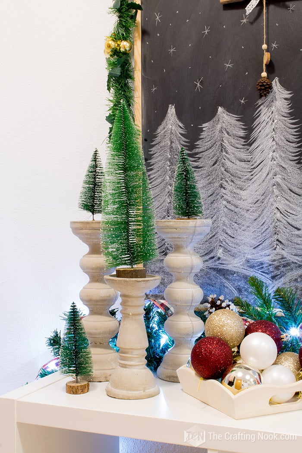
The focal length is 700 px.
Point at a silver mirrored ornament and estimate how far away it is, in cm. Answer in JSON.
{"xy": [240, 377], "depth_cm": 98.3}
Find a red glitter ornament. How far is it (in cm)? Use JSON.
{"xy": [211, 357], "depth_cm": 100.5}
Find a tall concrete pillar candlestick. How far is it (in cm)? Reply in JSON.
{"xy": [97, 301], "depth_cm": 116.1}
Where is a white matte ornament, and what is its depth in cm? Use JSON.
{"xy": [279, 380], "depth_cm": 100.6}
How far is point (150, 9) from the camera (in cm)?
136.1
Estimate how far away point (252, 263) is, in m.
1.264
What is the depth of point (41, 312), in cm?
144.9
